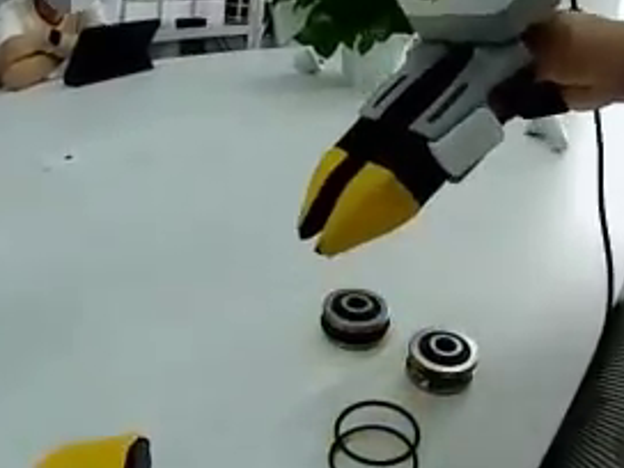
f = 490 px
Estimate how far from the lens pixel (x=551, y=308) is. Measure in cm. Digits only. 33.5
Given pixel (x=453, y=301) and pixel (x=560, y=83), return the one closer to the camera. pixel (x=560, y=83)
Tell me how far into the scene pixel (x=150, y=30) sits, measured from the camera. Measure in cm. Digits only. 101.7
